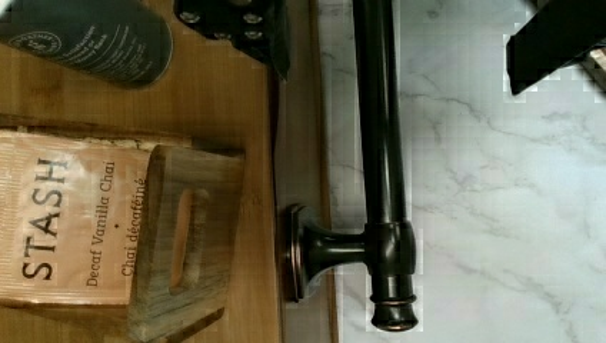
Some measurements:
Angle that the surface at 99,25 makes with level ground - 88 degrees
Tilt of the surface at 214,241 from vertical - 2 degrees
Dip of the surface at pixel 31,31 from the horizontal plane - 82 degrees
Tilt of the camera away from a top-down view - 16 degrees
